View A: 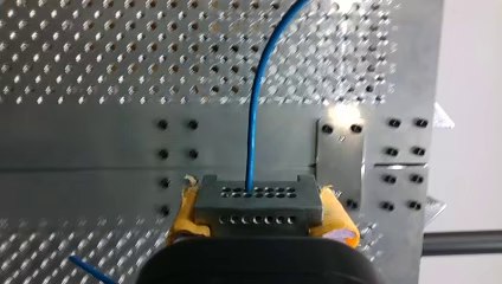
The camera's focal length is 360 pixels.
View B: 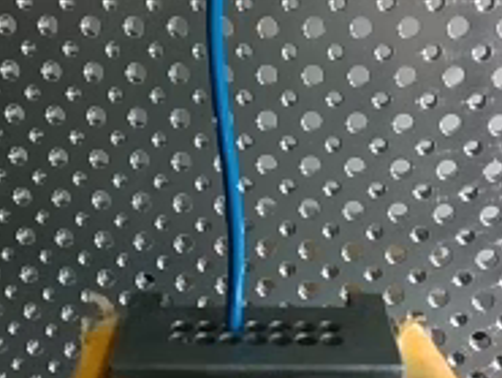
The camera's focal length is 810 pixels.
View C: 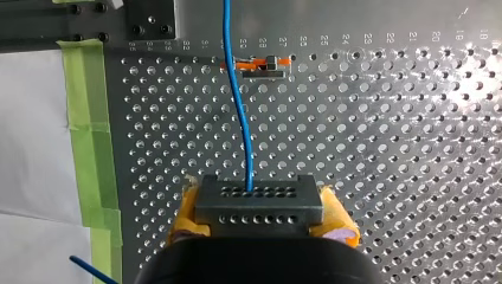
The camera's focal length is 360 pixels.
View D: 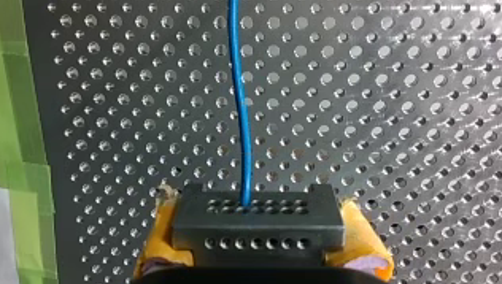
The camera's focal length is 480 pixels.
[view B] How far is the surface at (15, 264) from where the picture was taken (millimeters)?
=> 406 mm
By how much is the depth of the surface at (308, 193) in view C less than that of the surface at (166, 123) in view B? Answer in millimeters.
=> 257 mm
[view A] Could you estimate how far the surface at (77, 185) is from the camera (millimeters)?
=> 369 mm
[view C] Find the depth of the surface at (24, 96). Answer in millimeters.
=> 416 mm
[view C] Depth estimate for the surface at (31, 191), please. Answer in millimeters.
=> 442 mm
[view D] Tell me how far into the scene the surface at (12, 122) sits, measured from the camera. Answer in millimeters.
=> 404 mm
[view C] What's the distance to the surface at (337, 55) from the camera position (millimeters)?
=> 347 mm
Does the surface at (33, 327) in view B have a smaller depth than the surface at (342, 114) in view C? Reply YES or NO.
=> NO
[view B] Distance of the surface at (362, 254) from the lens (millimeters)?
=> 377 mm
